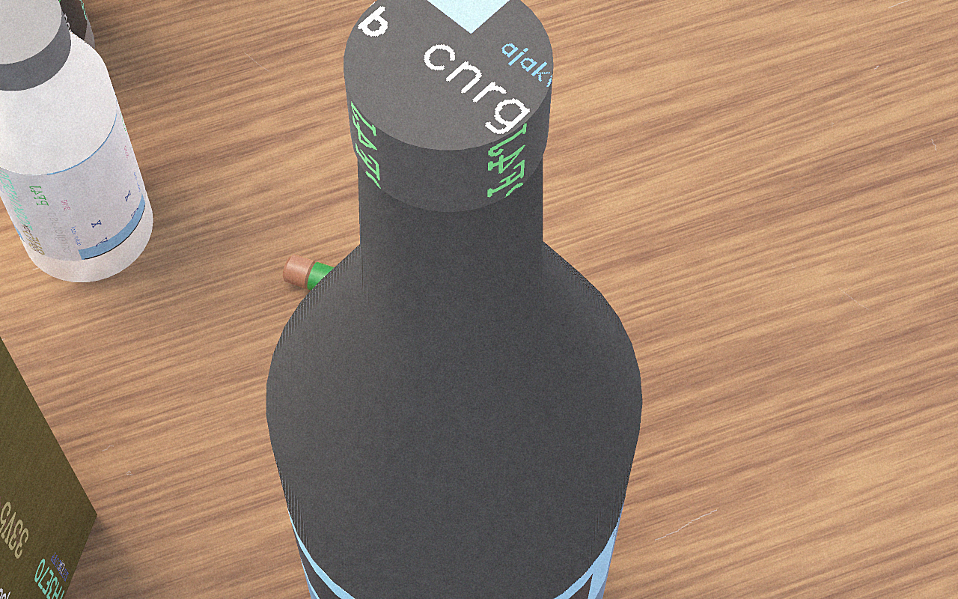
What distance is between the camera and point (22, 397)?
1.466ft

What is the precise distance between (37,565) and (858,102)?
317 mm

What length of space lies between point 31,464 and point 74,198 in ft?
0.316

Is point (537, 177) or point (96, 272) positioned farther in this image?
point (96, 272)

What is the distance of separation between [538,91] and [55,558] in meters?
0.309

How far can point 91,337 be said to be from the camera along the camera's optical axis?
0.561 meters

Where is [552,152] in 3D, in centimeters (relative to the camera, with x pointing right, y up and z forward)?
(2.5, 5.1, 59.5)

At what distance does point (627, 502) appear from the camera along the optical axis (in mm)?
536

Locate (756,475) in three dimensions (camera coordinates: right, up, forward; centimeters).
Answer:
(8.7, -5.5, 54.1)

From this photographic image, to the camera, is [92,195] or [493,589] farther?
[92,195]

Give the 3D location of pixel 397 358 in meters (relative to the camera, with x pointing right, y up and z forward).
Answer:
(-0.014, -0.010, 0.300)

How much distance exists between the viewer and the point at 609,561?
40.2 centimetres

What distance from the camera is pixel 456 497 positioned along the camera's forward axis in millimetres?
319

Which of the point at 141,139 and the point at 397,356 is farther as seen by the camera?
the point at 141,139

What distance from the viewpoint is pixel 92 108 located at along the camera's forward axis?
0.503 meters

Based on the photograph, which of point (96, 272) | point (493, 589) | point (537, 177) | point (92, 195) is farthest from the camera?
point (96, 272)

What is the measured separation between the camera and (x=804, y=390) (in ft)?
1.818

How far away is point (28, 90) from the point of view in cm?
48.6

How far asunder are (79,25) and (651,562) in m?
0.264

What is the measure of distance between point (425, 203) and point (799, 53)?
1.271 ft

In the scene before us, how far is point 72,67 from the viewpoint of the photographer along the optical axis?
494 mm

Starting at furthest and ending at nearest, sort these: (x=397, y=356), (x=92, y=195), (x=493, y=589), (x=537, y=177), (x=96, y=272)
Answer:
(x=96, y=272) → (x=92, y=195) → (x=493, y=589) → (x=397, y=356) → (x=537, y=177)

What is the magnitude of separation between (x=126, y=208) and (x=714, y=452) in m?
0.201
